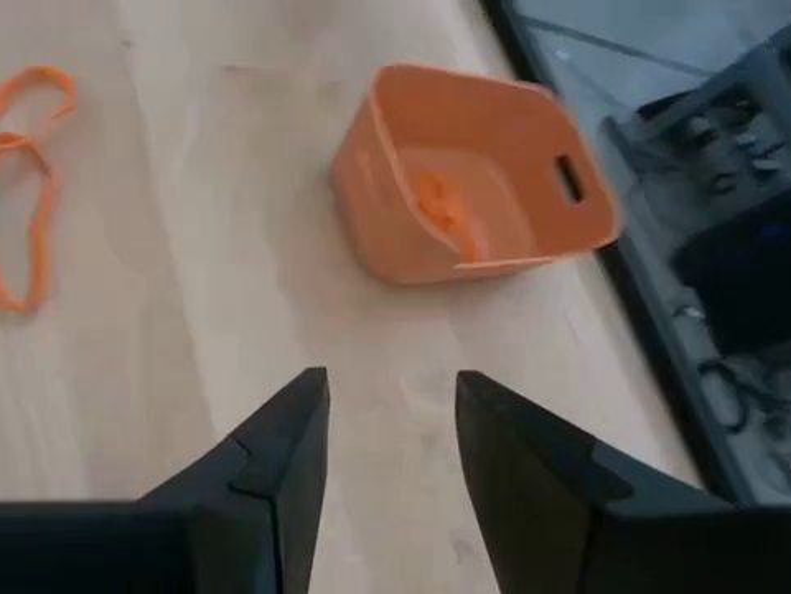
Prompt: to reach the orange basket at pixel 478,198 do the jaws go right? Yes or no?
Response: yes

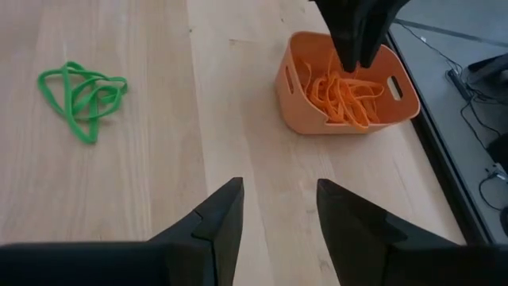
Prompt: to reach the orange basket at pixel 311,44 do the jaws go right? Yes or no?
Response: yes

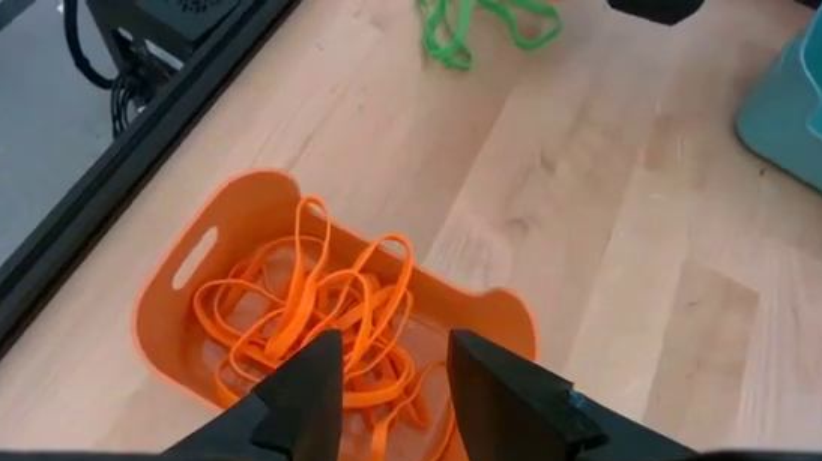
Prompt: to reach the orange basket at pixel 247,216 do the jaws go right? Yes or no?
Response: no

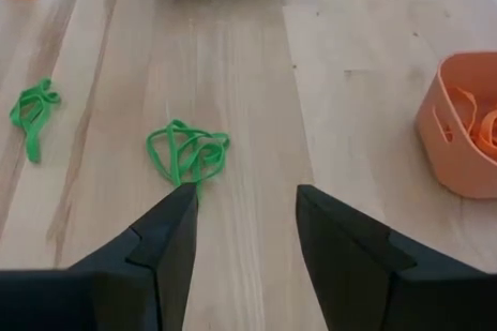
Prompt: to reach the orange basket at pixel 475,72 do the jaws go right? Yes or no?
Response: yes

